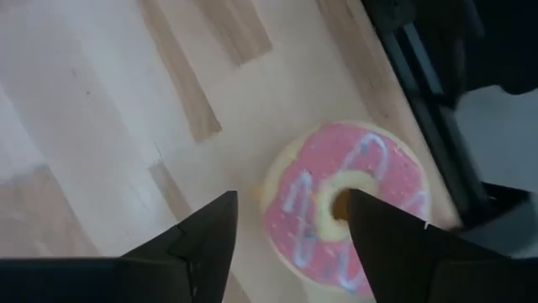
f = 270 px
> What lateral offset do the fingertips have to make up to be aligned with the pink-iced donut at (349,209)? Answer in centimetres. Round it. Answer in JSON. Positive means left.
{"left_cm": -2}
